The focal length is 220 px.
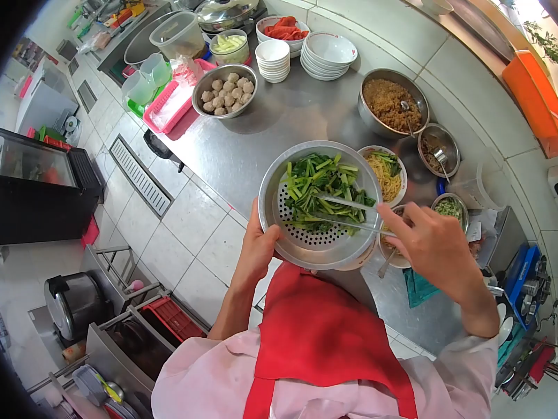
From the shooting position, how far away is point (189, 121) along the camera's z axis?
61.1cm

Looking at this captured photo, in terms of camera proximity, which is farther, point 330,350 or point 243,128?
point 243,128

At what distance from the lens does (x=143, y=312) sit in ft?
3.460

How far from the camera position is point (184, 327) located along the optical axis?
1.199 metres

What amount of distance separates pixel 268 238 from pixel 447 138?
2.195 ft

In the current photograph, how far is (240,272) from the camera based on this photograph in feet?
1.055

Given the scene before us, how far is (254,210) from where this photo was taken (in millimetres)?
352

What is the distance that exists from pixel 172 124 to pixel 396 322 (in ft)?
3.108

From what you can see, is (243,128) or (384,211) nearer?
(384,211)

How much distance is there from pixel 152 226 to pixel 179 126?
4.190 ft

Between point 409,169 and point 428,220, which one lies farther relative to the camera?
point 409,169

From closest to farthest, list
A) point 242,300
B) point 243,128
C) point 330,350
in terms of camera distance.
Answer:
point 330,350 < point 242,300 < point 243,128

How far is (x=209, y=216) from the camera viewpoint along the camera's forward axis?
152.3cm

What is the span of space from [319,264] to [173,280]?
1587 mm

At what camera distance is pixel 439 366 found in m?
0.208

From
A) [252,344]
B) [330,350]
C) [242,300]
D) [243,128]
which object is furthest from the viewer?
[243,128]

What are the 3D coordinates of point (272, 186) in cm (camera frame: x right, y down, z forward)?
(-1.1, -4.0, 36.9)

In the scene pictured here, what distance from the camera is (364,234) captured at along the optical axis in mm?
399

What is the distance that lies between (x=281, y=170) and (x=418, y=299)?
22.12 inches

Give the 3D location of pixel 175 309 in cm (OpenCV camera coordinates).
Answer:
(-76.8, 71.0, 129.6)

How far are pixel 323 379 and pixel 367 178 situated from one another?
0.337m

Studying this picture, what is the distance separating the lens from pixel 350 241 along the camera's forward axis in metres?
0.397

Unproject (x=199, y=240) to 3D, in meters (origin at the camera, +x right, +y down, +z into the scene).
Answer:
(-0.593, 0.223, 1.508)
